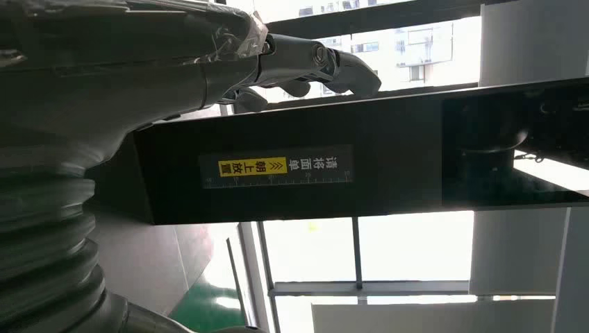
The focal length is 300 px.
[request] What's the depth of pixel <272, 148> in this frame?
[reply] Along the camera's viewing axis, pixel <272, 148> is 42.3 centimeters out.
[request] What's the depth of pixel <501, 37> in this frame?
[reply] Along the camera's viewing axis, pixel <501, 37> is 219.5 centimeters out.
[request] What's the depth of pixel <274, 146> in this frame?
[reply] Along the camera's viewing axis, pixel <274, 146> is 42.1 centimeters out.
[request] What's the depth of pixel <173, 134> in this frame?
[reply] Along the camera's viewing axis, pixel <173, 134> is 45.6 centimeters out.
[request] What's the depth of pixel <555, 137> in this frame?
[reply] Along the camera's viewing axis, pixel <555, 137> is 36.1 centimeters out.
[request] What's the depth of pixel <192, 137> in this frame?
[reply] Along the camera's viewing axis, pixel <192, 137> is 44.8 centimeters out.
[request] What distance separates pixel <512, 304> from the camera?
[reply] The camera depth at pixel <512, 304> is 253.4 centimeters.
